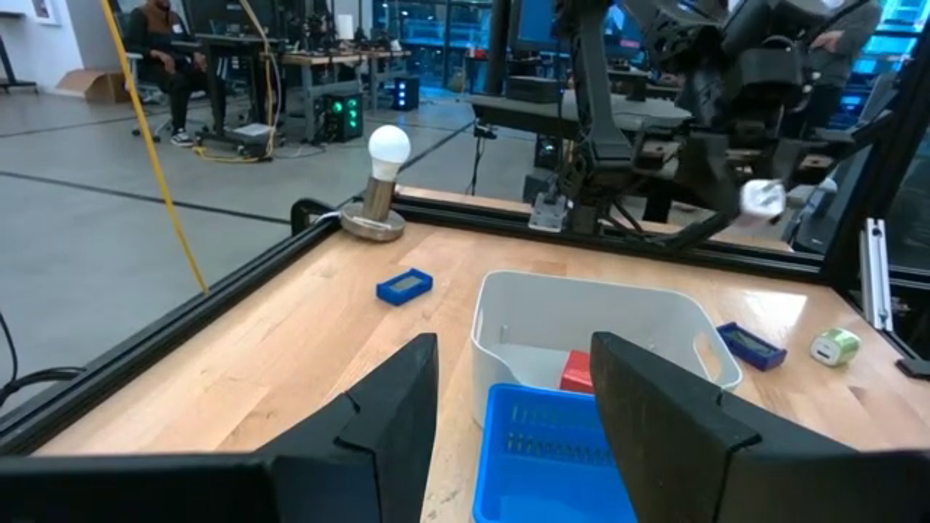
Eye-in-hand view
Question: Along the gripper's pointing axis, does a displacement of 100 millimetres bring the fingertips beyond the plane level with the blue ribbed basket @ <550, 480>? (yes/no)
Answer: no

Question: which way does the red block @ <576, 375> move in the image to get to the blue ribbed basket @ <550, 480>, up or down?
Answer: down

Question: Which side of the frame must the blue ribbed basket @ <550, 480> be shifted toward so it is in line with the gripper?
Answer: left

